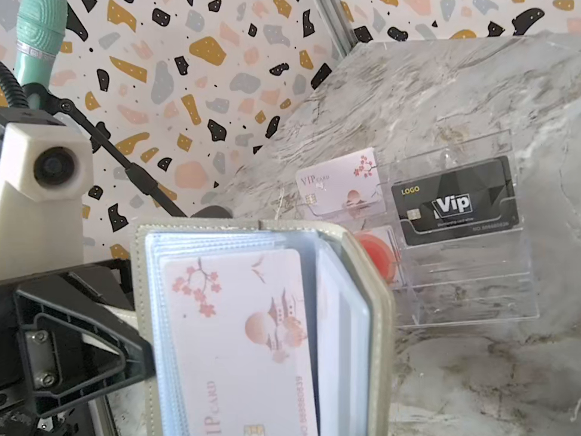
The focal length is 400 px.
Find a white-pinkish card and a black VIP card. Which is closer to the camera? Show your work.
White-pinkish card: pixel (239, 334), depth ≈ 16.3 cm
Black VIP card: pixel (459, 202), depth ≈ 33.0 cm
Depths: 16.3 < 33.0
Answer: white-pinkish card
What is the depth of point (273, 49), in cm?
77.2
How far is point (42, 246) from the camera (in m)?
0.213
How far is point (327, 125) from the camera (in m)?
0.670
